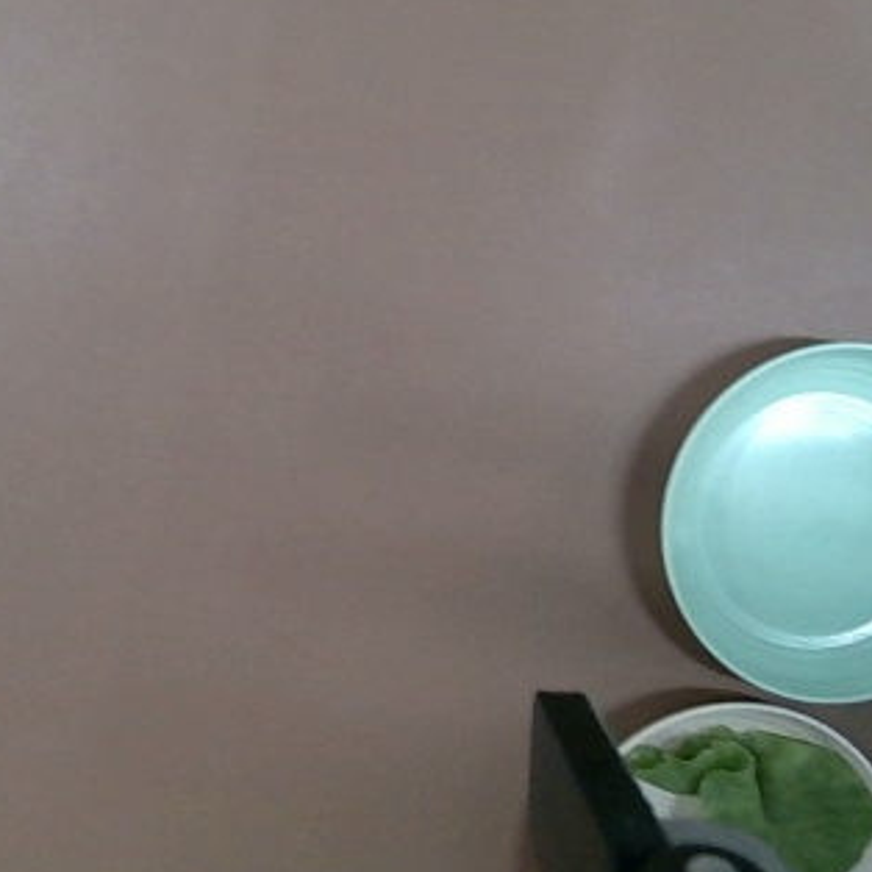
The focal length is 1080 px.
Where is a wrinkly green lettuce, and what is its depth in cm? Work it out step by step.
Position in the image: (770, 784)
Edges: (696, 737), (863, 852)
Apparent size = sqrt((863 - 696)^2 + (852 - 737)^2) = 203 px
Real size: about 11.8 cm
Distance = focal length * real size / apparent size = 1080 * 11.8 / 203 = 62.8 cm
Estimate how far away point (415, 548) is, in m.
0.59
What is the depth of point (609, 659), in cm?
60.2
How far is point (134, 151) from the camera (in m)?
0.58
